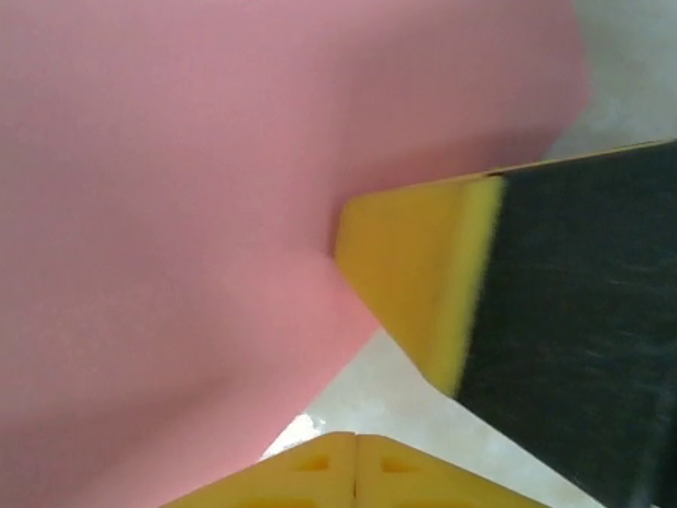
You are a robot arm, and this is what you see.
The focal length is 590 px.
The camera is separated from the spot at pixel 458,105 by 5.2 in.
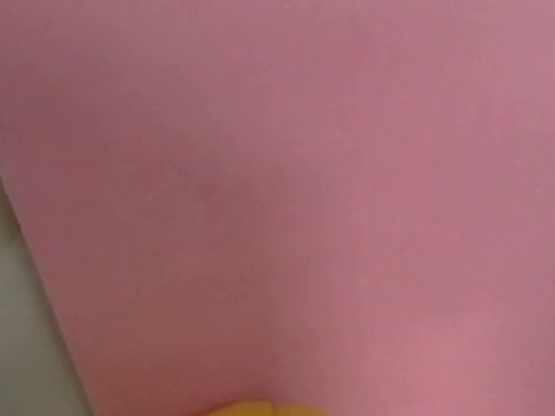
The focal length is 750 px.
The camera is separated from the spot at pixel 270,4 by 3.1 in.
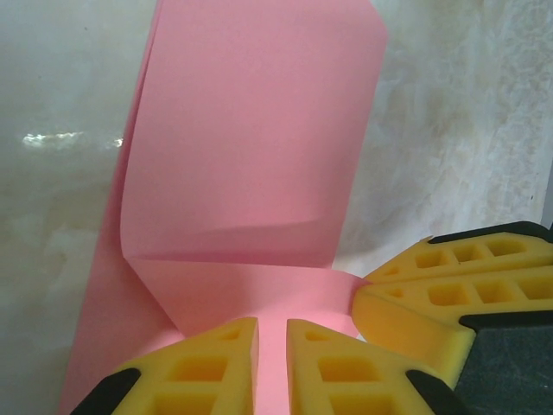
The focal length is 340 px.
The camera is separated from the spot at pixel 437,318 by 3.2 in.
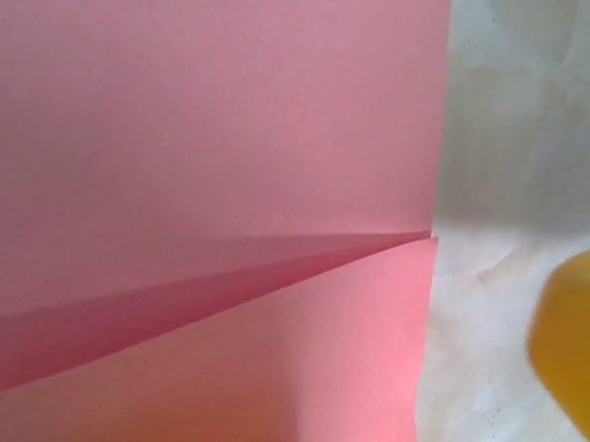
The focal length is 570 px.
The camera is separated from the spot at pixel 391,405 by 4.1 in.
